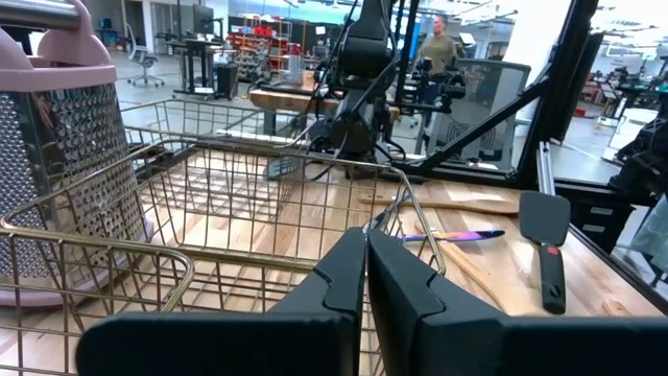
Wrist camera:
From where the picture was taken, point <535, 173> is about 807 mm away.
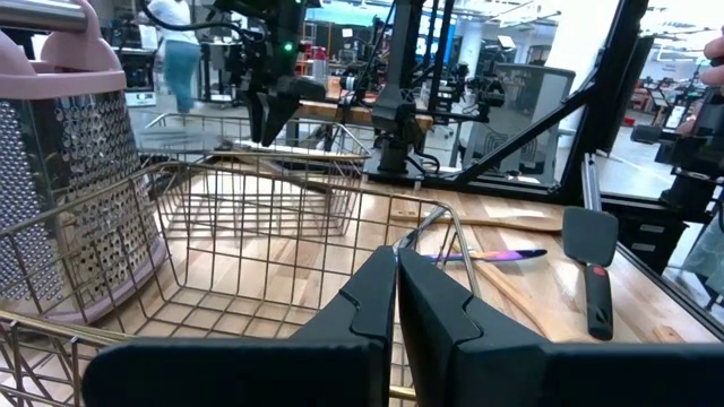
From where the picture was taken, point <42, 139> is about 259 mm away.
